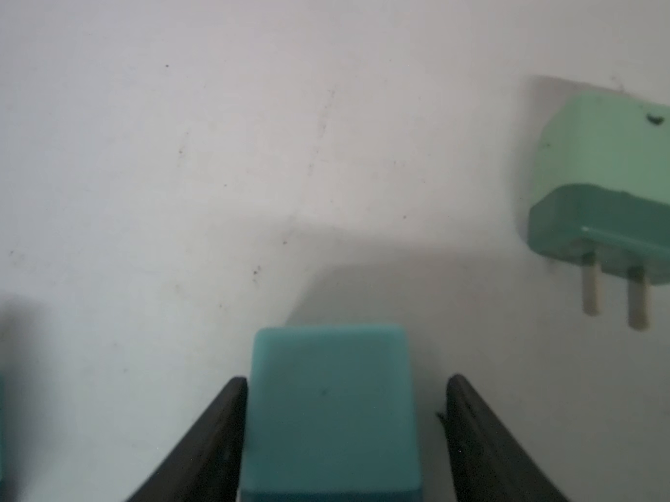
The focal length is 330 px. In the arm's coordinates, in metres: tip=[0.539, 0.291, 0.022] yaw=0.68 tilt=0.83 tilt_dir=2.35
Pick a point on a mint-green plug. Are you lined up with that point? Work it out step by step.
Mint-green plug: pixel (628, 181)
Going straight down, the gripper lands at: (345, 388)
Error right in the picture ≈ 0.079 m
Error up in the picture ≈ 0.050 m
Picture right, in the arm's axes = (cos(yaw), sin(yaw)) = (cos(0.68), sin(0.68)) = (0.778, 0.629)
Picture up, in the arm's axes = (-sin(yaw), cos(yaw)) = (-0.629, 0.778)
Move = error right · picture right + error up · picture up = 0.079 · (0.778, 0.629) + 0.050 · (-0.629, 0.778) = (0.030, 0.089) m
Goal = tip + move = (0.539, 0.291) + (0.030, 0.089) = (0.569, 0.380) m
Distance to move = √(0.030² + 0.089²) = 0.094 m
Lined up (within 0.02 m)? 0.094 ≥ 0.02, so no
